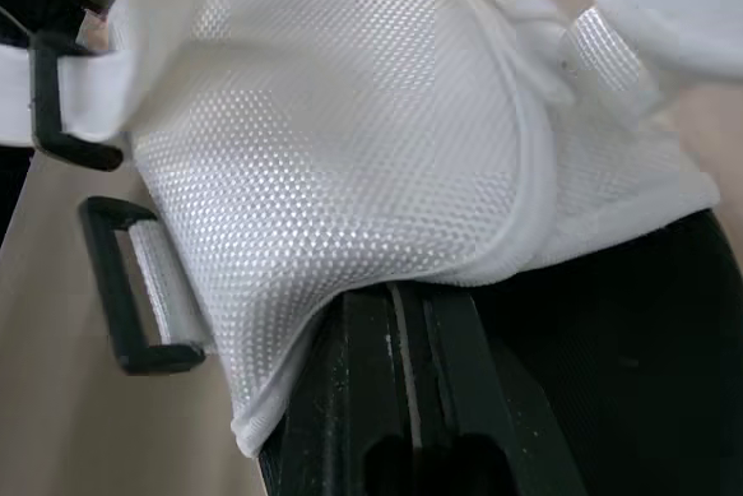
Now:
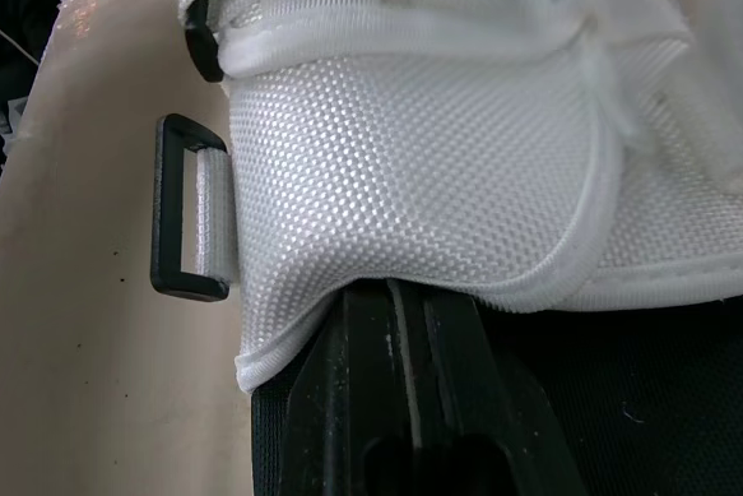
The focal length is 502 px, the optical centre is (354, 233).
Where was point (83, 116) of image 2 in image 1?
hidden
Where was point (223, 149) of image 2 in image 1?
on the gripper
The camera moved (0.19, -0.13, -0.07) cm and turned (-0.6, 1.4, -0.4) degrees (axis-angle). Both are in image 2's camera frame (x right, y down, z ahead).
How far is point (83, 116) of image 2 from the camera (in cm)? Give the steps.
In image 1: hidden, so can't triangulate
Depth by eye ≈ 20.6 cm
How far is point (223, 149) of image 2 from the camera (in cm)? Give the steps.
In image 1: it moves with the camera, so can't triangulate
Depth by eye ≈ 10.0 cm
